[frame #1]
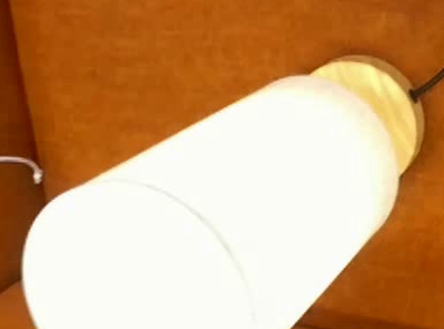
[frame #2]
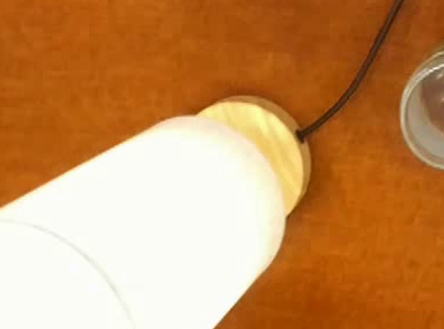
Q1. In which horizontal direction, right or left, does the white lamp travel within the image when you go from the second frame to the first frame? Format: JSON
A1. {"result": "right"}

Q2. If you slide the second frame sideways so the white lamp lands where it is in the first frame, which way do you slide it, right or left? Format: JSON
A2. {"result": "right"}

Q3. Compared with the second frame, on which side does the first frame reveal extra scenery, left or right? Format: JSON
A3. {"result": "left"}

